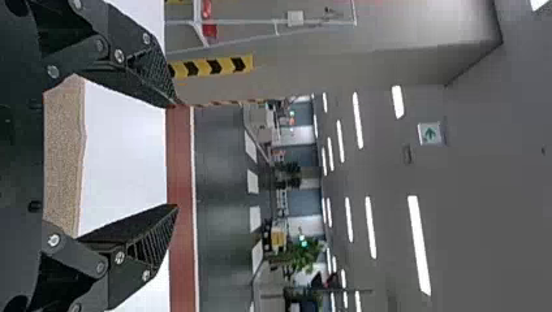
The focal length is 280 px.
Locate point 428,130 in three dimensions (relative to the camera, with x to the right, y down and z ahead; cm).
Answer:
(157.3, -25.6, 297.6)

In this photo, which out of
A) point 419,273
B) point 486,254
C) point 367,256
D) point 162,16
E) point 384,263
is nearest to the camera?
point 162,16

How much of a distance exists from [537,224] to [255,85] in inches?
93.97

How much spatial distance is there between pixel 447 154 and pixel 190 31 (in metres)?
2.776

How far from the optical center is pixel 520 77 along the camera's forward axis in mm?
1992

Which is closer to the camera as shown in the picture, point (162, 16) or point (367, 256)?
point (162, 16)

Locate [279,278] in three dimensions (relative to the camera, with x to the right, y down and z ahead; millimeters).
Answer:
(-32, 4037, 9155)

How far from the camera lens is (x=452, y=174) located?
2.930m

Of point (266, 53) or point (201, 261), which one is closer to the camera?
point (266, 53)

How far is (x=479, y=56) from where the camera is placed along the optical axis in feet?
7.637

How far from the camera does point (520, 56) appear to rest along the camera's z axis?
77.85 inches

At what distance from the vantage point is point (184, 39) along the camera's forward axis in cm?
223.4

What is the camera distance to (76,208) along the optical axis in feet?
0.908

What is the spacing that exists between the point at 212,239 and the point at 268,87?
2091 mm

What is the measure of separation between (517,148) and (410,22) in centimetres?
123.0

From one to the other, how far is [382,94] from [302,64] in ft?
10.039

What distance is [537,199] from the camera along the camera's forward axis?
1936 millimetres

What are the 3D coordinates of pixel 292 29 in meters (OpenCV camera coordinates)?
(0.095, -0.997, 2.233)

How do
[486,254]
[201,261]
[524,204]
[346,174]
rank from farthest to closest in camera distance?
[346,174] → [201,261] → [486,254] → [524,204]

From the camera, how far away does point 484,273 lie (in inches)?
99.95

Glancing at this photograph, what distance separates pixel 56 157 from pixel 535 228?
105.20 inches

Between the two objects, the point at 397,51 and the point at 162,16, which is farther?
the point at 397,51

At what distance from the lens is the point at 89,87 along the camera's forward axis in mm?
331
